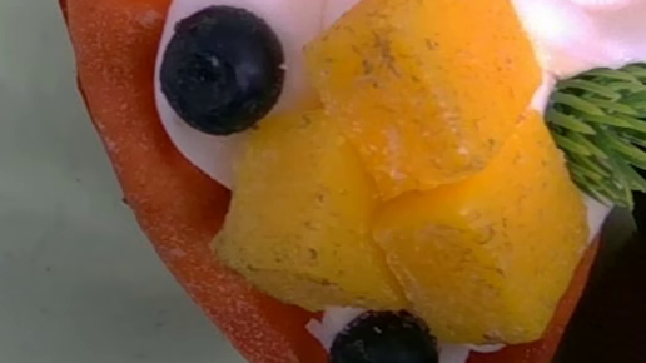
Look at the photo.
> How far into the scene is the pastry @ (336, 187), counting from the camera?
Approx. 8.2 centimetres
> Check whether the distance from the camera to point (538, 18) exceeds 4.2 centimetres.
Yes
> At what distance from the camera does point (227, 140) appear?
Approx. 8.6 centimetres
